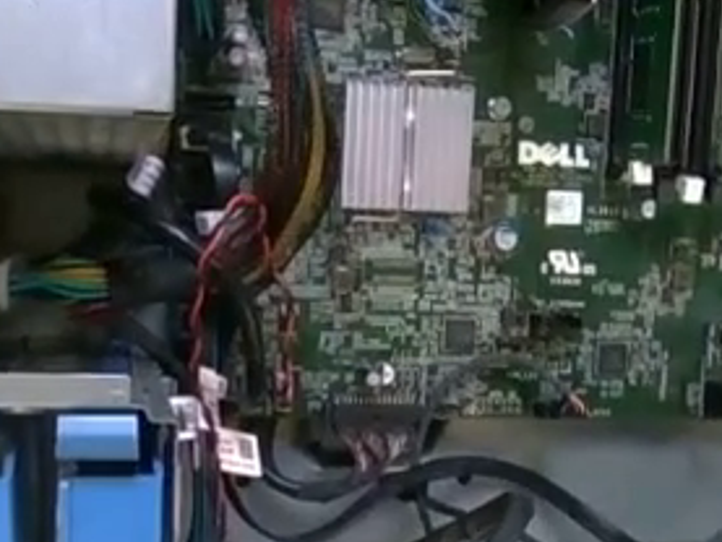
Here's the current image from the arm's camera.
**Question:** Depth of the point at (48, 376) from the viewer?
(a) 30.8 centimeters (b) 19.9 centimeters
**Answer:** (b)

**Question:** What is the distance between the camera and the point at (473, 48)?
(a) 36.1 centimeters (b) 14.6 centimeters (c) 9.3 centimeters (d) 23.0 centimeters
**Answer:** (a)

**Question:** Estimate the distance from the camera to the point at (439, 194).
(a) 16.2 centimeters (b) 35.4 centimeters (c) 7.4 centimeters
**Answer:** (b)

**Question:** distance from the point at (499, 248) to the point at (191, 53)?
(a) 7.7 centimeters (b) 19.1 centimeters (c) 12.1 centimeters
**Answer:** (c)

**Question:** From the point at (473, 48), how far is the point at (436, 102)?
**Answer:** 2.5 centimeters

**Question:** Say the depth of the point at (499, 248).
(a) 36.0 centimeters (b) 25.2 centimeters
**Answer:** (a)

